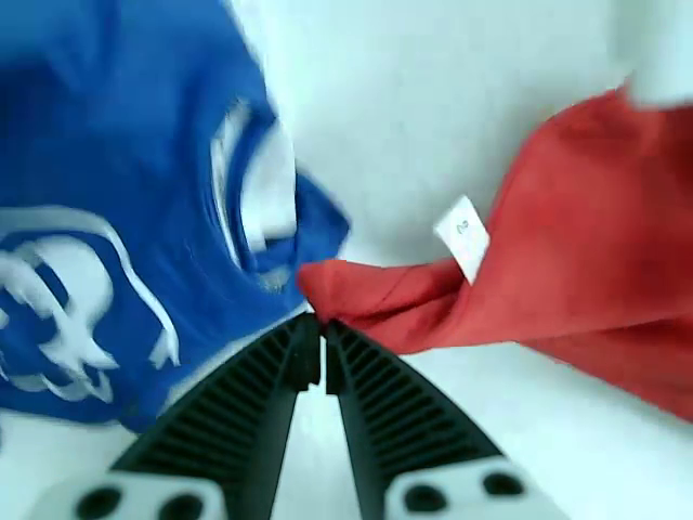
the spot at (64, 439) camera range: 28.3 centimetres
the spot at (409, 17) distance to camera: 22.0 centimetres
depth at the spot at (443, 469): 7.9 centimetres
depth of the spot at (96, 41): 19.7 centimetres
range to the spot at (270, 51): 22.4 centimetres
range the spot at (96, 41) to the spot at (64, 439): 21.8 centimetres
